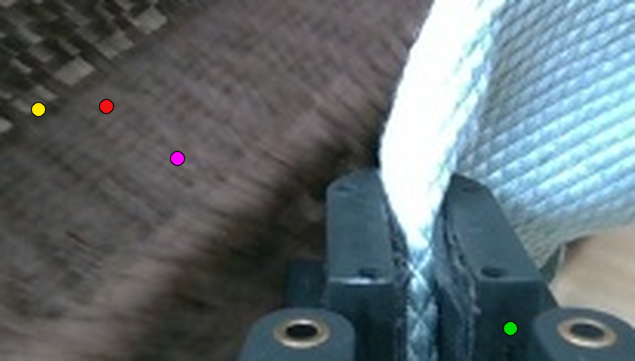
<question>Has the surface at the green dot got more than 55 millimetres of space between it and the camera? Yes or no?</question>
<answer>Yes</answer>
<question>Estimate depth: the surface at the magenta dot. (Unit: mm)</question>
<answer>That's 290 millimetres.</answer>
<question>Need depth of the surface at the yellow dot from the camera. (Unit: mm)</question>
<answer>Depth: 343 millimetres.</answer>
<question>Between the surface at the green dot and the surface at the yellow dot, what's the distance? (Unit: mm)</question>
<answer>~320 millimetres</answer>
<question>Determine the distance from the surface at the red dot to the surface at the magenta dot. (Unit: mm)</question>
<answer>Best guess: 65 millimetres.</answer>
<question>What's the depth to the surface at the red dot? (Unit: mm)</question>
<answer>330 millimetres.</answer>
